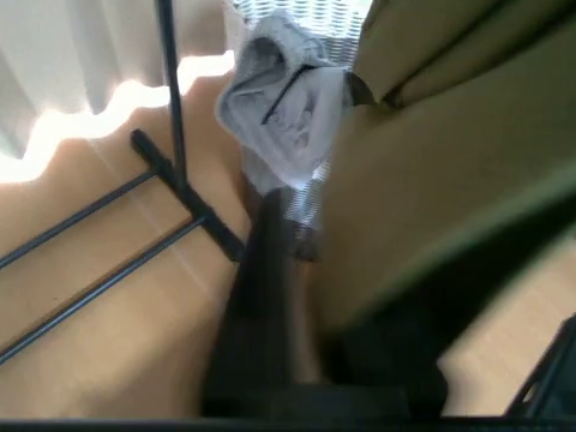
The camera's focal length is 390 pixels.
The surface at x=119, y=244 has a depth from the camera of 786 millimeters.
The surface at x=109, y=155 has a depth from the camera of 862 millimeters.
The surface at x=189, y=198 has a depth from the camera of 840 millimeters.
